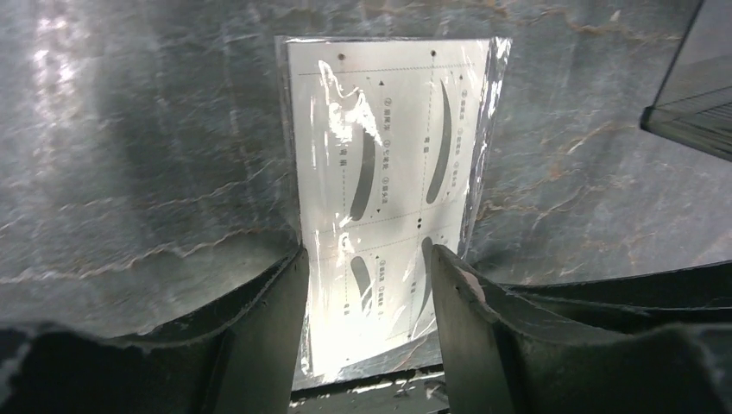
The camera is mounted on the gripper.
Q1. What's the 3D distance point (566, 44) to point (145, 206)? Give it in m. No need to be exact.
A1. approx 0.18 m

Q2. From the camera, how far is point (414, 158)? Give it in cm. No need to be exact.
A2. I'd estimate 15 cm.

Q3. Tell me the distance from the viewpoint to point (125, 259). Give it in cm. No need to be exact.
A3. 12 cm from the camera.

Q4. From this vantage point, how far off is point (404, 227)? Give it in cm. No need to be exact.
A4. 17 cm, roughly.

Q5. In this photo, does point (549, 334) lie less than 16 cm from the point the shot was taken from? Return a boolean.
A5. true

